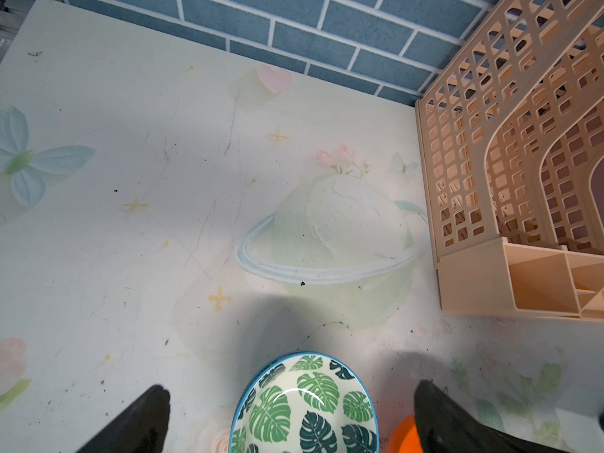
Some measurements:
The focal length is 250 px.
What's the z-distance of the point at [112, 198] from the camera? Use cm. 27.2 centimetres
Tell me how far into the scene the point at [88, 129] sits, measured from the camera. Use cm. 28.9 centimetres
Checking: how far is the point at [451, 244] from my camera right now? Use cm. 33.4 centimetres
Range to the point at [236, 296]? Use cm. 27.3 centimetres
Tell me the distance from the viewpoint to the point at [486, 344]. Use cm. 33.8 centimetres
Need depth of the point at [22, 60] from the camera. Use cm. 29.4 centimetres
